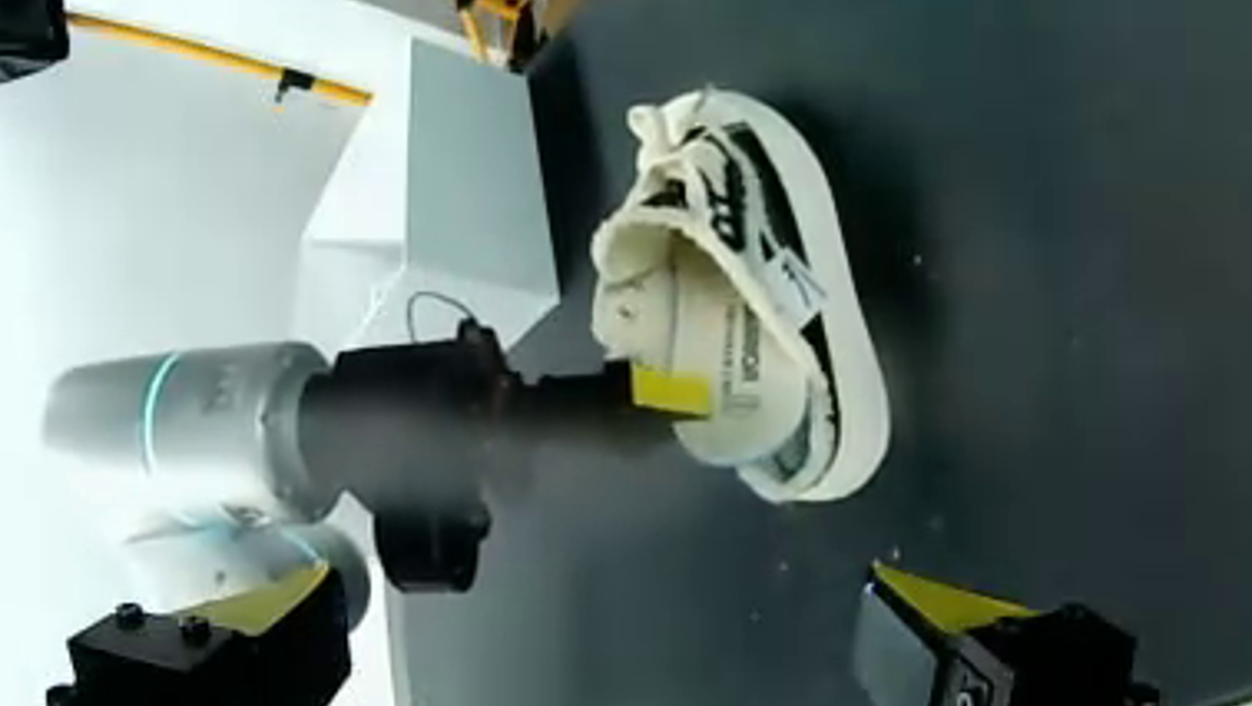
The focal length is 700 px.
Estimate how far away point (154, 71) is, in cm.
159.7
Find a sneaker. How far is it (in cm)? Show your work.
Location: (730, 236)
Edges: (600, 341), (849, 272)
Span in pixels = sqrt((849 - 600)^2 + (341 - 272)^2) = 258 px
True span ≈ 12.7 cm
Distance from the camera = focal length * true span / span in pixels = 700 * 12.7 / 258 = 34.5 cm
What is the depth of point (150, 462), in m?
0.30
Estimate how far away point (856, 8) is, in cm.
37.5
